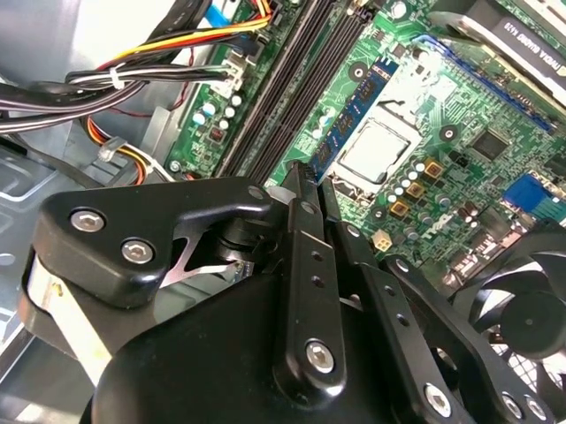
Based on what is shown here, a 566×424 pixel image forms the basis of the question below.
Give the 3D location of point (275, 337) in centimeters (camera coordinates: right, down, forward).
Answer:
(-0.1, 2.7, 7.2)

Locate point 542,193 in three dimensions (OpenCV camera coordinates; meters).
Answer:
(0.174, -0.010, 0.231)

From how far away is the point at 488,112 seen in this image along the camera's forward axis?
0.743 ft

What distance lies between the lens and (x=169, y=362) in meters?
0.059

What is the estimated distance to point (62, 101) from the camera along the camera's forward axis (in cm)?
16.7

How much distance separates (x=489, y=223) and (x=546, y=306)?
93 millimetres

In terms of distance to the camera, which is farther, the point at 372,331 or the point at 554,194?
the point at 554,194

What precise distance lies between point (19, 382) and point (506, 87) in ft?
1.031

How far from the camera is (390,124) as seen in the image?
0.744ft

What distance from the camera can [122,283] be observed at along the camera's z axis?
0.068m

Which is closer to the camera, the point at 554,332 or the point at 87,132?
the point at 554,332

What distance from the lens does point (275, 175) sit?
25.5cm

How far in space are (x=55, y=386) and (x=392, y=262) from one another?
210 mm

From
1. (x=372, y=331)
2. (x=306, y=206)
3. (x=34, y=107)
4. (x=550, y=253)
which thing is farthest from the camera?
(x=550, y=253)

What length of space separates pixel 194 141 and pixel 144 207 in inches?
6.47

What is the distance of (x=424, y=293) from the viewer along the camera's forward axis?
11.3 centimetres

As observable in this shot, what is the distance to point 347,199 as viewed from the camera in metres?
0.263

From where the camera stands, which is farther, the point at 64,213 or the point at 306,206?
the point at 306,206

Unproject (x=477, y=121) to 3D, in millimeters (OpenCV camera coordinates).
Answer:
(129, -58, 230)

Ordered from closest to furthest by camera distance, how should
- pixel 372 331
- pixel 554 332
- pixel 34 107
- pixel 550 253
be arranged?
pixel 372 331 < pixel 34 107 < pixel 554 332 < pixel 550 253

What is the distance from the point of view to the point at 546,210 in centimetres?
23.0

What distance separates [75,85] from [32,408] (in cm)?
17.9

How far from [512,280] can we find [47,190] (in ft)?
0.906
